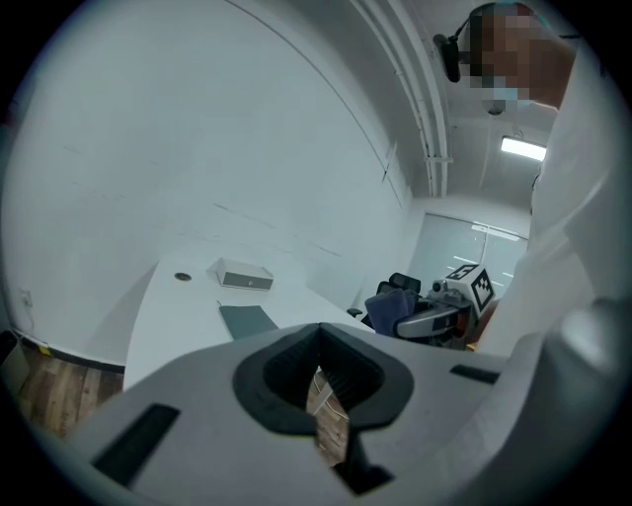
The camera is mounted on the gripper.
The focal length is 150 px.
Q1. distance camera the point at <221, 172>
[A] 577 mm [B] 299 mm [C] 1114 mm [D] 155 mm
A1. [A]

Q2. Please give distance of the point at <355, 263> from the point at <221, 172>.
[A] 2674 mm [B] 4893 mm [C] 1462 mm [D] 8952 mm
A2. [C]

Q3. How far is the point at <434, 339> from where the picture was taken?
[A] 278 mm [B] 414 mm [C] 187 mm
A3. [C]

Q4. Which is nearer in depth, the point at <429, 279> or the point at <355, 263>?
[A] the point at <355, 263> [B] the point at <429, 279>
A4. [A]

